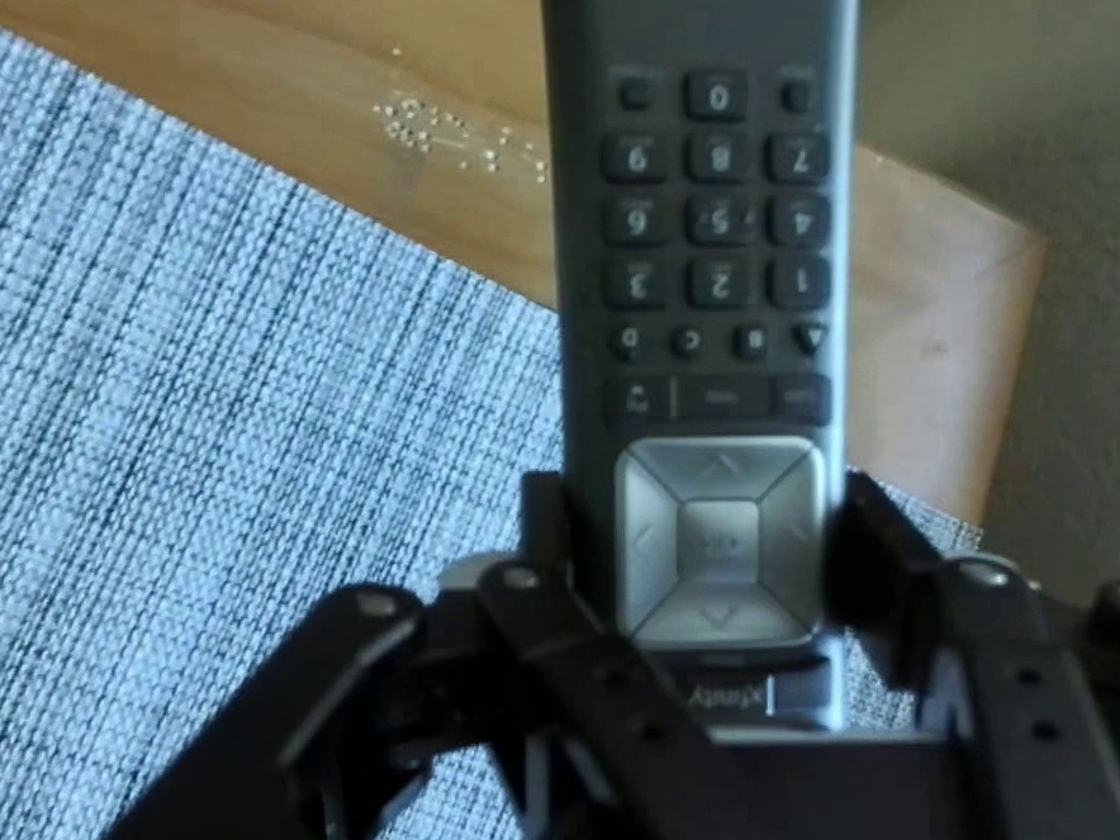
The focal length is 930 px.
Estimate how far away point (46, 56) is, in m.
0.216
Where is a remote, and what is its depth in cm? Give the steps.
Pixel: (702, 39)
Edges: (560, 305), (845, 312)
Size in pixels = sqrt((845 - 560)**2 + (312 - 305)**2) = 285 px
Actual size ~ 4.6 cm
Depth = focal length * actual size / size in pixels = 930 * 4.6 / 285 = 15.0 cm
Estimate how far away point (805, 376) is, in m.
0.151
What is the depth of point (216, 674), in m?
0.228
